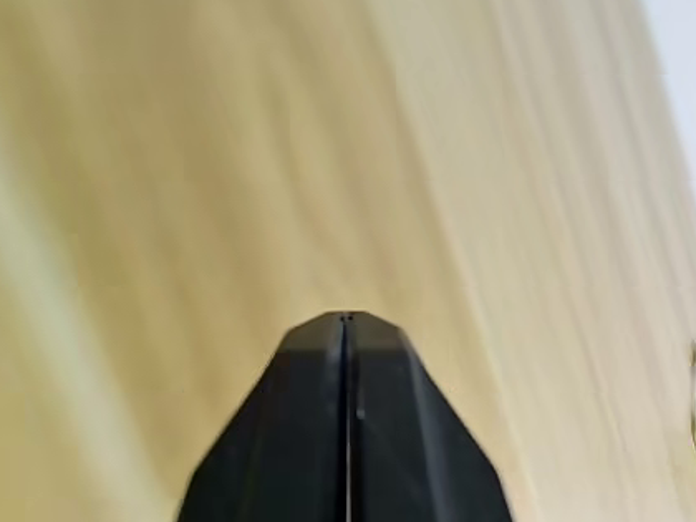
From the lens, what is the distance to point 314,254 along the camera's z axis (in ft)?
0.509

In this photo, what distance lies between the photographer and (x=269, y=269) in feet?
0.459

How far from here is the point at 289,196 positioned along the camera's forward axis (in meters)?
0.152

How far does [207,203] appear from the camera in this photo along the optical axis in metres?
0.128

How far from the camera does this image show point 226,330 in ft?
0.408

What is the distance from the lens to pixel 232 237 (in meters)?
0.132

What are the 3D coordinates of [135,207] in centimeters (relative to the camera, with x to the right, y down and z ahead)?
(-4.9, -1.2, 11.2)

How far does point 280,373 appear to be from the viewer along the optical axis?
0.072 metres

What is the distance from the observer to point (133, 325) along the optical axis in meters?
0.107

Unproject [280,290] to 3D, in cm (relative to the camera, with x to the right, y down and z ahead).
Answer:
(-1.9, 0.9, 14.2)

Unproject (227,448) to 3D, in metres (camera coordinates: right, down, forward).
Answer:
(-0.015, 0.024, 0.063)

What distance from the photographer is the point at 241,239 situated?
13.4 cm
